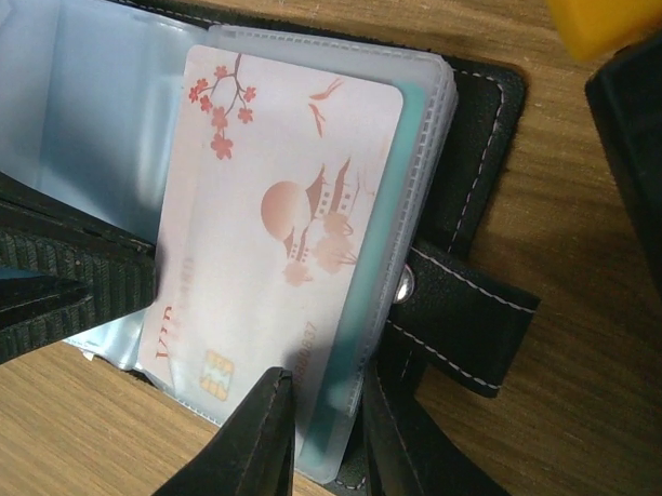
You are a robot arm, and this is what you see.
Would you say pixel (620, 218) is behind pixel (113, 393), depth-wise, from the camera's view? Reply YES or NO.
NO
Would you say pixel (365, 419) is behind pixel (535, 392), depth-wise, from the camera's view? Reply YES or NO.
NO
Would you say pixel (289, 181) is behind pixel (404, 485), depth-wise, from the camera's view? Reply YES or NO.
YES
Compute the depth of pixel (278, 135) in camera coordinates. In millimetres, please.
89
